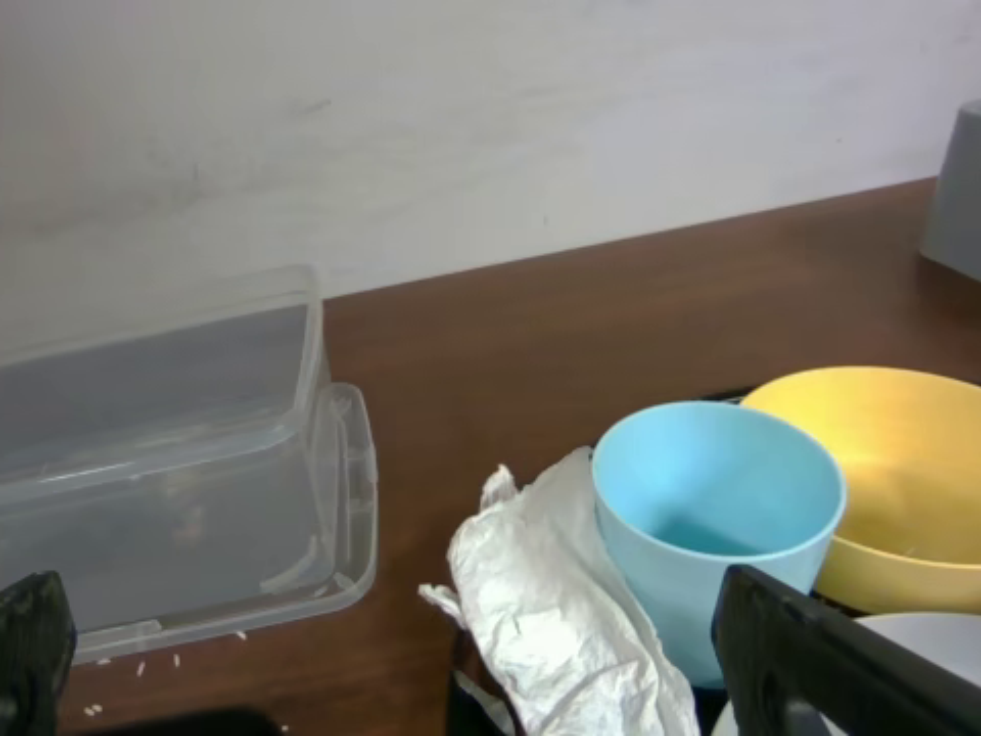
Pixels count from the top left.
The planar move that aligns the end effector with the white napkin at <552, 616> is five centimetres right and eleven centimetres down.
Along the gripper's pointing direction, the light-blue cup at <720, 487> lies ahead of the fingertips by fourteen centimetres.
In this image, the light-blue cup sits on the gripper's right.
